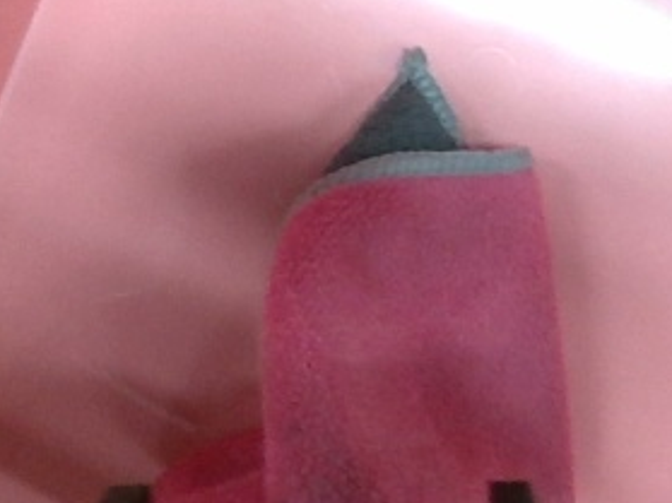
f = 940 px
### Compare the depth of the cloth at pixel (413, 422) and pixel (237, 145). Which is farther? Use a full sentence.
In this photo, of the cloth at pixel (413, 422) and pixel (237, 145), the more distant one is pixel (237, 145).

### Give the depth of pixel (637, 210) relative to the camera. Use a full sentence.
The range from the camera to pixel (637, 210) is 0.234 m.

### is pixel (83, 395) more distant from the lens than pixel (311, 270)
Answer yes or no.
Yes.

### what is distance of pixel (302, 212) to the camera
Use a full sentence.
The distance from the camera to pixel (302, 212) is 0.212 m.

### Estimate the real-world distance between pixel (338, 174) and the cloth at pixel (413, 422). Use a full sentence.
The segment joining pixel (338, 174) and the cloth at pixel (413, 422) has a length of 0.063 m.

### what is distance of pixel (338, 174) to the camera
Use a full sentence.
The camera is separated from pixel (338, 174) by 0.220 m.

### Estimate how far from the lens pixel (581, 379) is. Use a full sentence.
From the viewpoint of this photo, pixel (581, 379) is 0.249 m away.

